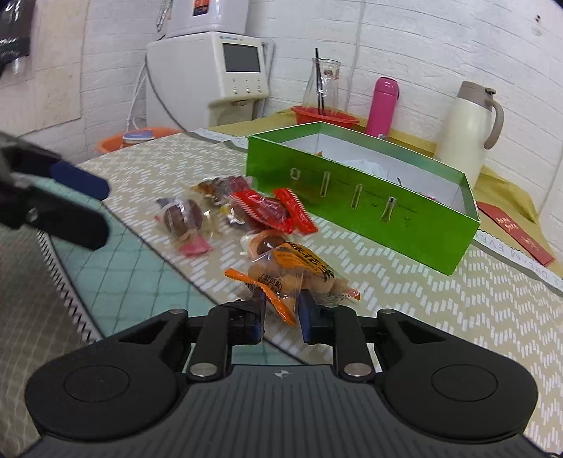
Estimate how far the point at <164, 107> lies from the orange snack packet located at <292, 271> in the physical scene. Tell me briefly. Around 911 mm.
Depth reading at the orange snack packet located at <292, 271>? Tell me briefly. It's about 149 mm away.
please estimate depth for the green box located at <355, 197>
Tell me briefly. 264 mm or so.
